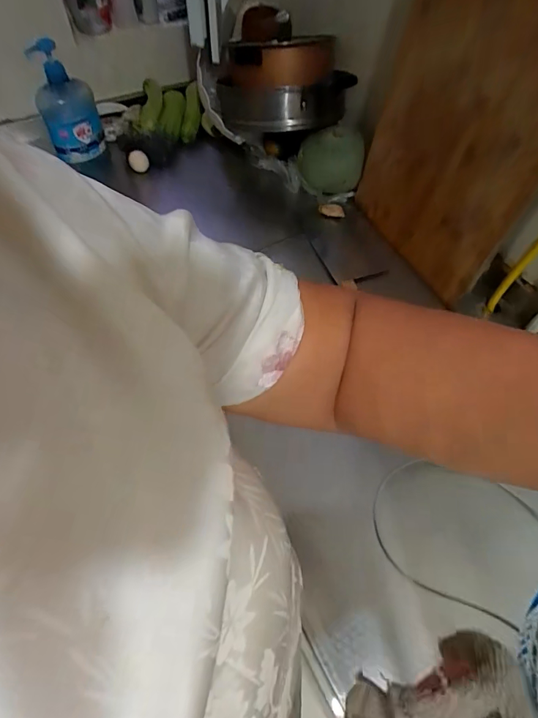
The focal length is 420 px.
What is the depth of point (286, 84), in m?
0.786
